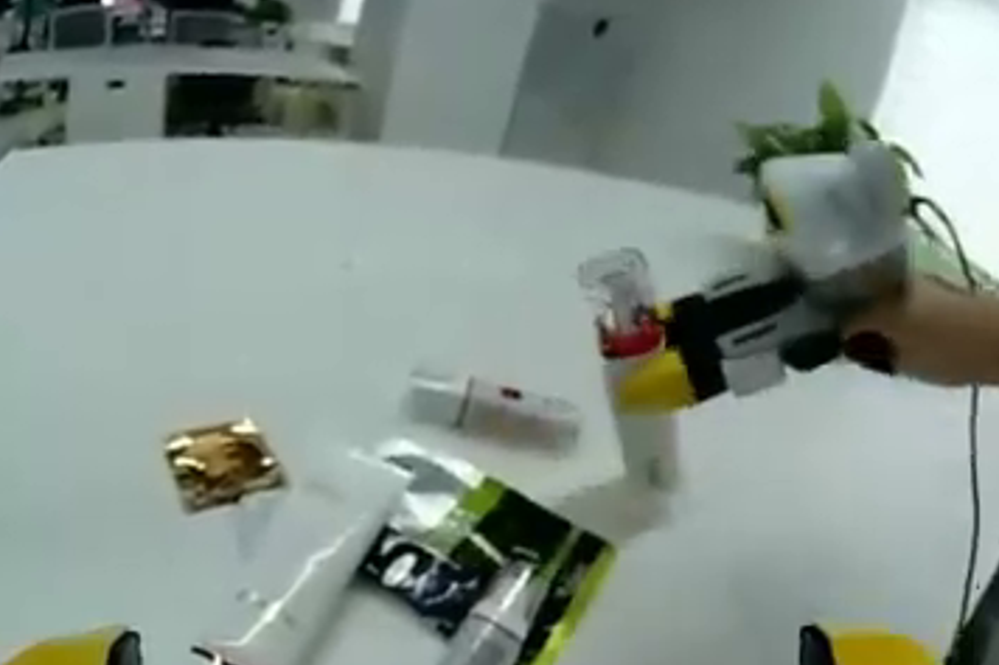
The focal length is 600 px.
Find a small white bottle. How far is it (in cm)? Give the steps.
Position in the image: (495, 411)
Opposite edges: (407, 391), (579, 434)
Size in pixels = √((579 − 407)² + (434 − 391)²) = 177 px
Physical size ≈ 12.3 cm
Distance = focal length × physical size ÷ size in pixels = 600 × 12.3 ÷ 177 = 41.7 cm
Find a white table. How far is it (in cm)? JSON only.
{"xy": [116, 281], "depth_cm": 47.5}
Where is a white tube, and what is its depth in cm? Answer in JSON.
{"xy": [279, 627], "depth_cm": 22.6}
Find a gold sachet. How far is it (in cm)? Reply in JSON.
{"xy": [223, 461], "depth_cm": 33.4}
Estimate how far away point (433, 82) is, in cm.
259.0
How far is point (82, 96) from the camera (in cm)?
167.4
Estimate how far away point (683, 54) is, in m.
2.470
